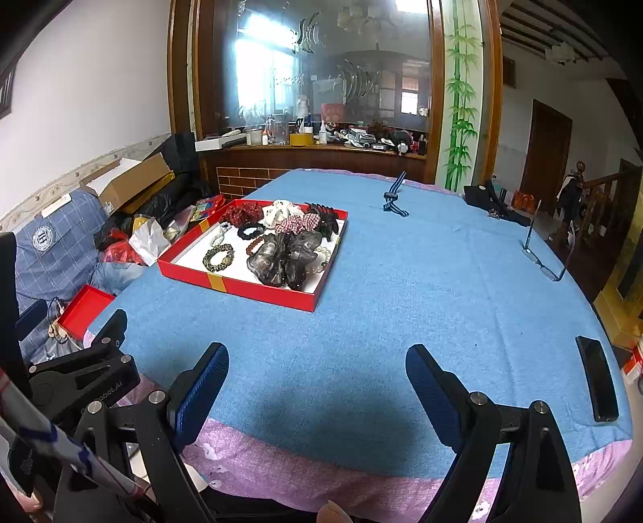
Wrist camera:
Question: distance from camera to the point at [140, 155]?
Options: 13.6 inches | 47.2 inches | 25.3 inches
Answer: 47.2 inches

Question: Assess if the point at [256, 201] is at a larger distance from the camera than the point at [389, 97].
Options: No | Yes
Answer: No

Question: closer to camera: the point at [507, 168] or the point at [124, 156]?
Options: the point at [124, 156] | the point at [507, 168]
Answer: the point at [124, 156]

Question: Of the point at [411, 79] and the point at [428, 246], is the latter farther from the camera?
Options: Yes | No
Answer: No

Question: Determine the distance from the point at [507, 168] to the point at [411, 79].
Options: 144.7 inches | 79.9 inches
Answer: 144.7 inches

